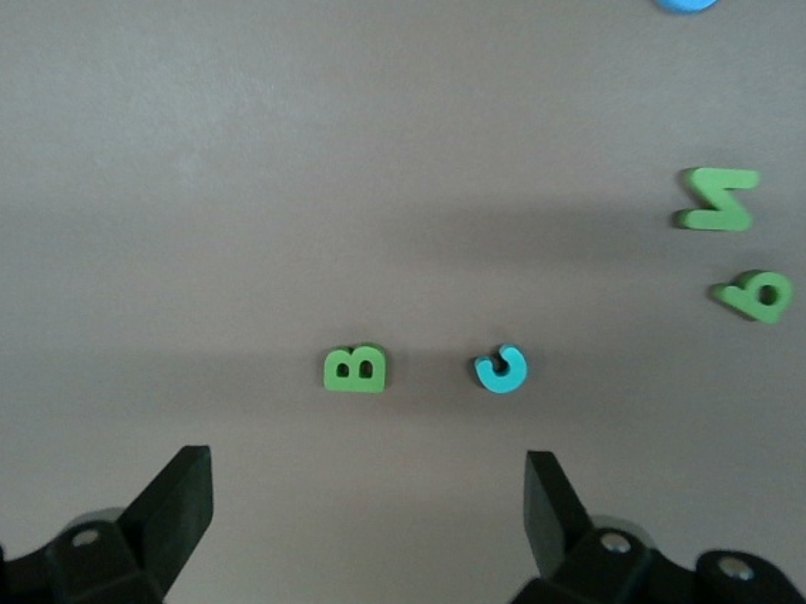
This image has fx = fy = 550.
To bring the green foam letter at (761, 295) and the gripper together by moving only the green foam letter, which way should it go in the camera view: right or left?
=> Left.
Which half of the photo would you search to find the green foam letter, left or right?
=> Right.
